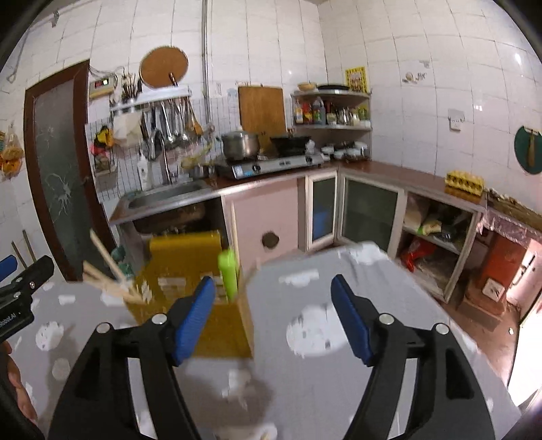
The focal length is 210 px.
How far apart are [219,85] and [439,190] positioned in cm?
166.4

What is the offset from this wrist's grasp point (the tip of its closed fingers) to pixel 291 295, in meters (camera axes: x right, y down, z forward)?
(0.034, 0.098, 0.235)

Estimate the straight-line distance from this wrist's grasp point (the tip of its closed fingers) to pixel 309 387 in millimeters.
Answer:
197

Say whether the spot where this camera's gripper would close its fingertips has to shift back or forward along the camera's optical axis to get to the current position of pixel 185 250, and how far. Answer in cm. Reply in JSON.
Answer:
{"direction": "forward", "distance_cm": 12.5}

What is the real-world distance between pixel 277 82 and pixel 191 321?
6.461 ft

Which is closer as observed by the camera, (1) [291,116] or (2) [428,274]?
(2) [428,274]

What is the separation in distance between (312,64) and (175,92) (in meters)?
1.412

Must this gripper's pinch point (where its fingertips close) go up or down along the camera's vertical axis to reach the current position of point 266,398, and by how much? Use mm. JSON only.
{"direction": "down", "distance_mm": 185}

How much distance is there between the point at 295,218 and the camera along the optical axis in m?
1.485

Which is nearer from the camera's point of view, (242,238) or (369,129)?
(242,238)

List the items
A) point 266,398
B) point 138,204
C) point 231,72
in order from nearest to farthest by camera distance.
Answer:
point 266,398 → point 138,204 → point 231,72

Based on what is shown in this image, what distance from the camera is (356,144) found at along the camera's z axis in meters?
1.731

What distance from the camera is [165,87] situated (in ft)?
3.618

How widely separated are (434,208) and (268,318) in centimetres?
149.5

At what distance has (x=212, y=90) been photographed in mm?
1310

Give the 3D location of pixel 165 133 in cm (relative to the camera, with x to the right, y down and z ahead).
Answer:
(-70.5, -58.9, 116.8)

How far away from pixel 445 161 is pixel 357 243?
1007mm

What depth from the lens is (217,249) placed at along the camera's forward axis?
0.257 metres

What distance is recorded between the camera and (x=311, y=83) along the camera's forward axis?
5.009 feet

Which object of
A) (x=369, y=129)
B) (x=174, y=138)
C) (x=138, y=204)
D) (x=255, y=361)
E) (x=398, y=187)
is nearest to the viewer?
(x=255, y=361)

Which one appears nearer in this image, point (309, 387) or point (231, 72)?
point (309, 387)

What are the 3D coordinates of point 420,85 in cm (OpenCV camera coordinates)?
(118.5, -108.8, 106.3)

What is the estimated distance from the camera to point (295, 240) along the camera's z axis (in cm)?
156.8

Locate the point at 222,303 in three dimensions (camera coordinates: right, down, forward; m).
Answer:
(-0.051, 0.084, 0.201)

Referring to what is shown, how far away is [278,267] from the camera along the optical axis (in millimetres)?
442

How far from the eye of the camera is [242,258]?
1331 mm

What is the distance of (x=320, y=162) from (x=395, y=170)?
1.910 feet
